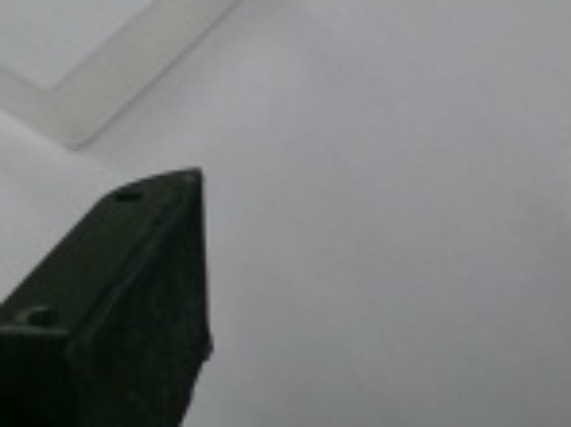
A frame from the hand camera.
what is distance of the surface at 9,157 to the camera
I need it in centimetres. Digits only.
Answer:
18.4
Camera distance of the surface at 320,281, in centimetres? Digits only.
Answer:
16.1
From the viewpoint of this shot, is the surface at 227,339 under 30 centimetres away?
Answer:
yes
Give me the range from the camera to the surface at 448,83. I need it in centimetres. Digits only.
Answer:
18.4
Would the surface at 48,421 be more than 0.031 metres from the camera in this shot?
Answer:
yes
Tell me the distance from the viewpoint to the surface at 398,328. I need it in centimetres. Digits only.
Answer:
15.5
